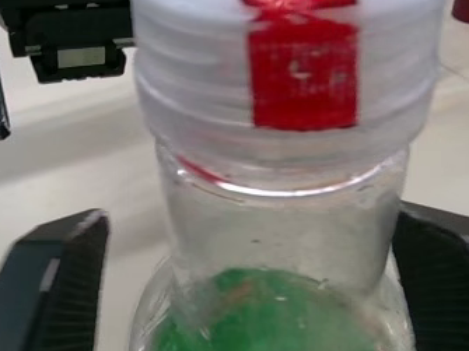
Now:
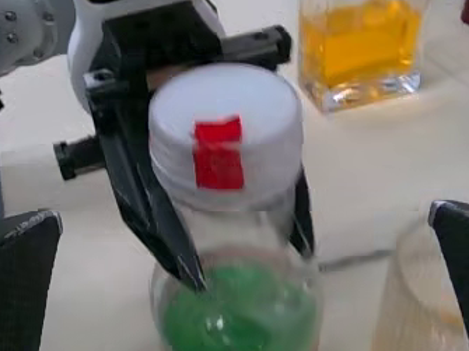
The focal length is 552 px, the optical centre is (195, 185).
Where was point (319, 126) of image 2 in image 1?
hidden
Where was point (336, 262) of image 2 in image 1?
hidden
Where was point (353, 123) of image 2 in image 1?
hidden
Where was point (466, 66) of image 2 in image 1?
out of view
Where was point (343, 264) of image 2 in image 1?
hidden
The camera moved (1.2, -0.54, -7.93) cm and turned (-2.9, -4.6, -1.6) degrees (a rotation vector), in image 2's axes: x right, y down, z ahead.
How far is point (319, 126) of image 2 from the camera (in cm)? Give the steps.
Match in image 1: hidden, so can't triangulate
Estimated depth ≈ 44.3 cm
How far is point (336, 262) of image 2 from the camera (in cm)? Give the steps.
Match in image 1: hidden, so can't triangulate
Estimated depth ≈ 33.4 cm
